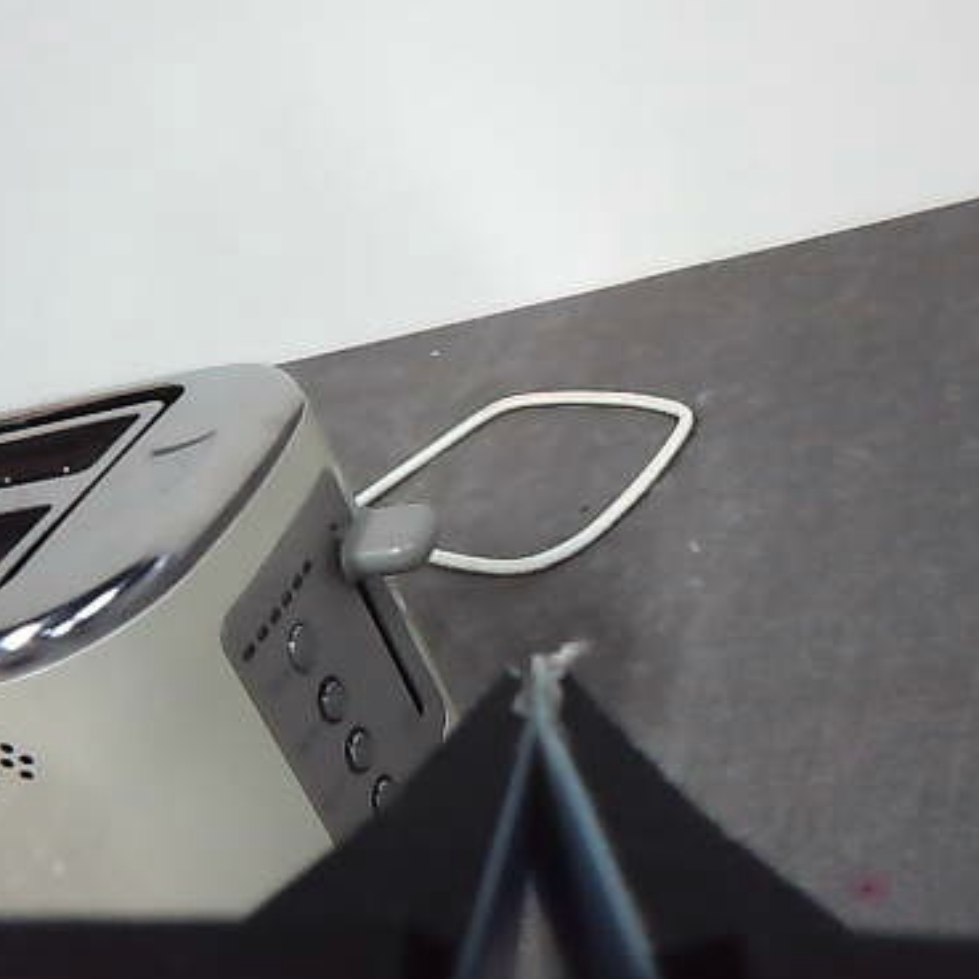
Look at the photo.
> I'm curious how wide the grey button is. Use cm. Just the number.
2.9
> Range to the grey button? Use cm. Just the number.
36.8
